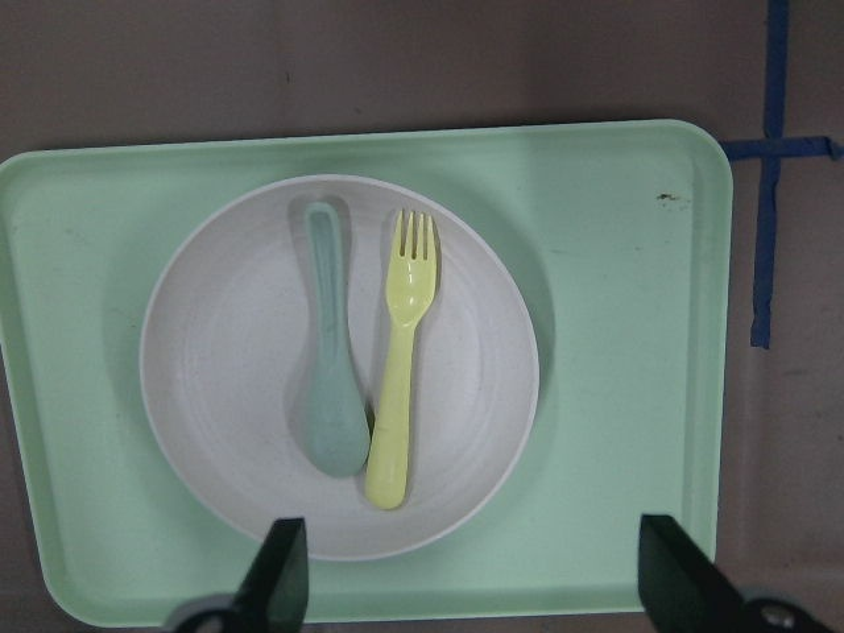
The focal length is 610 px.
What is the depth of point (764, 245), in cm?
31.6
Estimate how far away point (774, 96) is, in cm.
30.2
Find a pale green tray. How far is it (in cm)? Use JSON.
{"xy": [604, 216], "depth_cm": 31.3}
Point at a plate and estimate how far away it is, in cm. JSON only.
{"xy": [227, 339], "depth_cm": 32.1}
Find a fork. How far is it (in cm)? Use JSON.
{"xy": [412, 271], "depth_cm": 30.8}
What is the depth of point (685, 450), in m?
0.335
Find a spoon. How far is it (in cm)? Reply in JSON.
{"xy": [338, 429], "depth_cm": 32.7}
